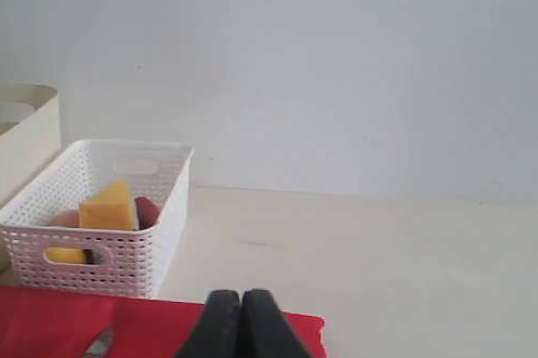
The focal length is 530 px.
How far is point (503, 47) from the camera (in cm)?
60.8
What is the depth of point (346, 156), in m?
0.698
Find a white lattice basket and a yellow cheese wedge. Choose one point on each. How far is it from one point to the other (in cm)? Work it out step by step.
White lattice basket: pixel (134, 257), depth ≈ 46.9 cm
Yellow cheese wedge: pixel (110, 209), depth ≈ 50.6 cm
Gap across the image ≈ 5.0 cm
Depth gap = 50.6 - 46.9 = 3.7 cm
Total distance = √(gap across the image² + depth gap²) = √(5.0² + 3.7²) = 6.2 cm
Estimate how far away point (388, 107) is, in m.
0.659
